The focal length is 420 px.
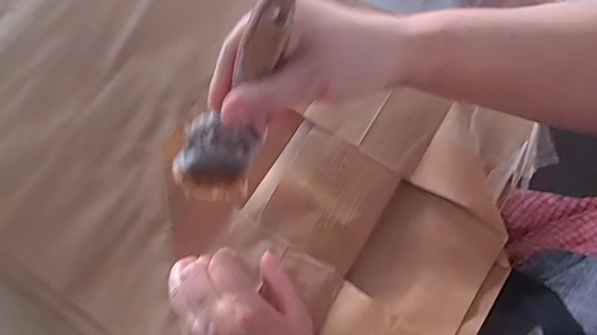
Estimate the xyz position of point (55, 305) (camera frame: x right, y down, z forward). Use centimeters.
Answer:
(-19.2, 10.9, 33.0)

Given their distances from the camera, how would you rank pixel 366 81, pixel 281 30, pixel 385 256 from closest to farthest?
pixel 281 30 → pixel 366 81 → pixel 385 256

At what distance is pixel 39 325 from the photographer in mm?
329

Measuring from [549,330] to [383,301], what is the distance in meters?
0.115

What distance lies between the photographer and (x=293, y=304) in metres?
0.301

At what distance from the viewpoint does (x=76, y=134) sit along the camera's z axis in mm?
347

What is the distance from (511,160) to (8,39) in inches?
17.85

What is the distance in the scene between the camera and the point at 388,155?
34.8cm

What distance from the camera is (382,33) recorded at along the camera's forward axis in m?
0.233

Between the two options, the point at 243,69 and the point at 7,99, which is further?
the point at 7,99

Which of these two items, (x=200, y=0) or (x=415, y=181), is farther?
(x=200, y=0)

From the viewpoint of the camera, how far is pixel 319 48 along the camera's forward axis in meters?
0.231

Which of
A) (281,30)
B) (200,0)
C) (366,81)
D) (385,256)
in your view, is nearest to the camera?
(281,30)

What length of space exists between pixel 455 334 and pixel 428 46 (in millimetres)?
199

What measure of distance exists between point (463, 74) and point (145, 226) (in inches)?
10.34

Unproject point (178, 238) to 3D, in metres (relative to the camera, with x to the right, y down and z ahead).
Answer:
(-0.097, 0.057, 0.339)

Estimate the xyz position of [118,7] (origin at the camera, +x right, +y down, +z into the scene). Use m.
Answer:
(-0.164, -0.146, 0.372)

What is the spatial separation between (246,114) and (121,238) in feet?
0.556

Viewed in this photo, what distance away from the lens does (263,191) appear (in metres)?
0.340

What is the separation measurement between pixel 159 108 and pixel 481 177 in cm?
27.4

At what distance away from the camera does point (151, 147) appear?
1.160 ft

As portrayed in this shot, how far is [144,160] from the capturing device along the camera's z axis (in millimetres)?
351
